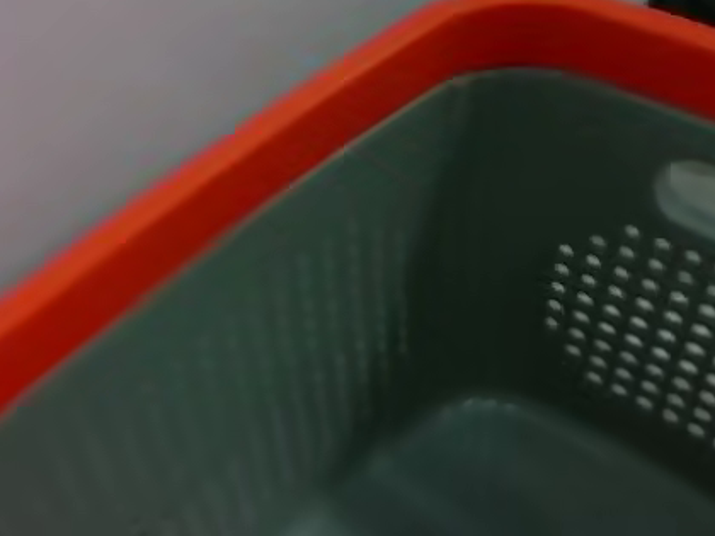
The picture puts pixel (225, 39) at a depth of 30.5 cm.
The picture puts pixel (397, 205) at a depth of 33.7 cm.
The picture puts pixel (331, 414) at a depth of 38.2 cm.
